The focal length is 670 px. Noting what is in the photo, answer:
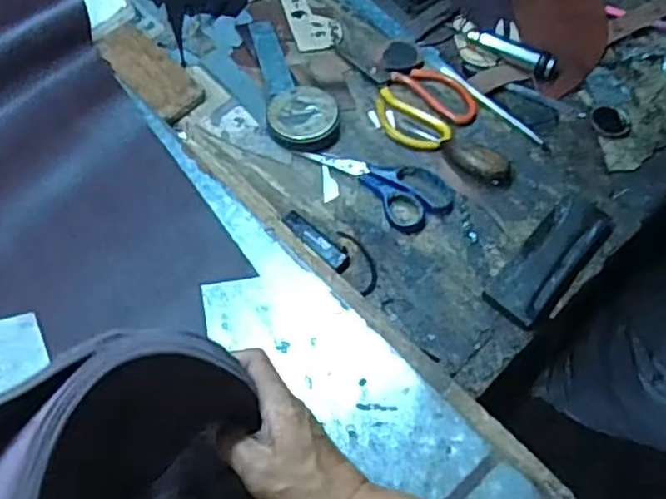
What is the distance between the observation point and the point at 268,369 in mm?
454

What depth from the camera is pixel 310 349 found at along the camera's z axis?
0.579 metres

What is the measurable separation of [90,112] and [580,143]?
52.7 centimetres

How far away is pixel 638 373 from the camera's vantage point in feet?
3.902

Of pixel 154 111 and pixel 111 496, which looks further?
pixel 154 111

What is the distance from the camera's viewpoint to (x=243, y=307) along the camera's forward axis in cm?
60.2

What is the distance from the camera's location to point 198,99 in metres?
0.741

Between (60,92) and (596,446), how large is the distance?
4.026 feet

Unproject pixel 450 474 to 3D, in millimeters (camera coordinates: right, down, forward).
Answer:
(90, 173, 513)

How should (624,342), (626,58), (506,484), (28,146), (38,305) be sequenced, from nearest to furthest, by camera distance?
(506,484), (38,305), (28,146), (626,58), (624,342)

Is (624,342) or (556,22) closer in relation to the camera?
(556,22)

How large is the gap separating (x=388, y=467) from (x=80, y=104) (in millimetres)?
486

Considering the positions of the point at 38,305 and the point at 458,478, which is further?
the point at 38,305

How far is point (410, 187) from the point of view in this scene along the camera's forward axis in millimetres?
673

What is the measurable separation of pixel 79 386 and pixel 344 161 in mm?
428

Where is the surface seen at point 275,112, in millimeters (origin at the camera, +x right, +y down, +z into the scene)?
(-60, -144, 703)

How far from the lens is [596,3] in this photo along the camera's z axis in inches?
32.25

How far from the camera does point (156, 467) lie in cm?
52.6

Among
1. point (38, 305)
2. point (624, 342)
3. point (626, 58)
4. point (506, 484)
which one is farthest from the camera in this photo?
point (624, 342)

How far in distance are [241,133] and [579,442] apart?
3.491 feet

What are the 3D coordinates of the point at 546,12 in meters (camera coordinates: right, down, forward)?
(0.260, -0.290, 0.813)

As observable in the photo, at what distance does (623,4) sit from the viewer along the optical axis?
32.90 inches

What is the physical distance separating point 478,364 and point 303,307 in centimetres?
16.4
